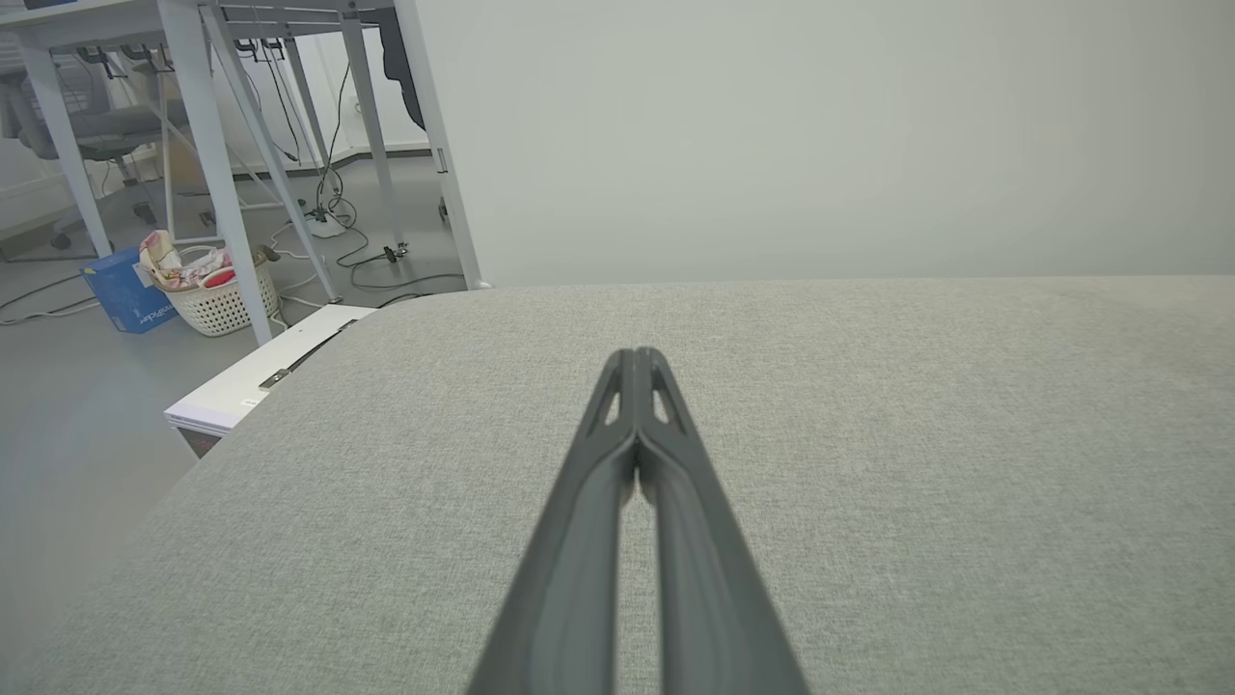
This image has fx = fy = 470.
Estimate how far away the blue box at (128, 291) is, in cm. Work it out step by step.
Physical size ≈ 22.1 cm
Endpoints: (107, 256), (151, 328)
Size in the image = √((151 - 107)² + (328 - 256)²) = 84 px
Distance from the camera = focal length × physical size / size in the image = 470 × 22.1 / 84 = 123.7 cm
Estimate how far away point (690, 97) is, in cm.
59.5
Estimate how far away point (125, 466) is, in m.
0.887
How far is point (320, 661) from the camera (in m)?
0.201
